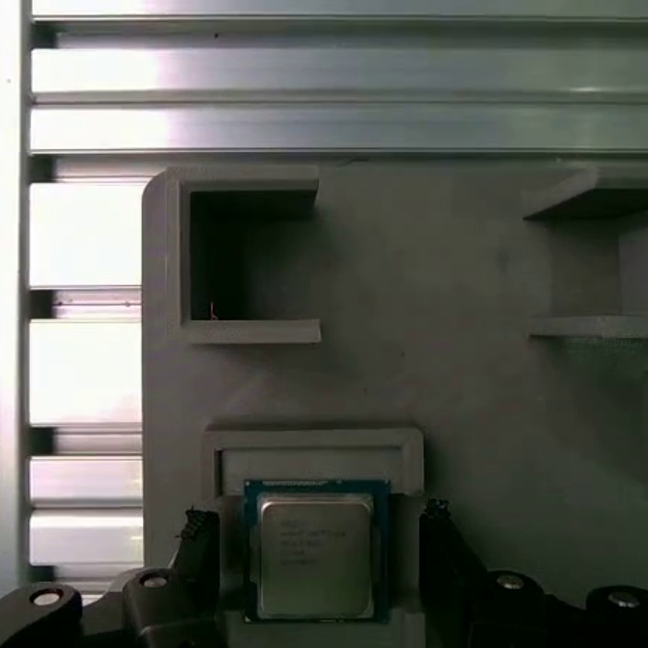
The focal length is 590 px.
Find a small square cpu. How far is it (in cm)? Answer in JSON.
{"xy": [318, 533], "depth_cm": 14.8}
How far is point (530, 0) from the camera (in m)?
0.173
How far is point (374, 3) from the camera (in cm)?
17.2
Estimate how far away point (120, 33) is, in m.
0.174
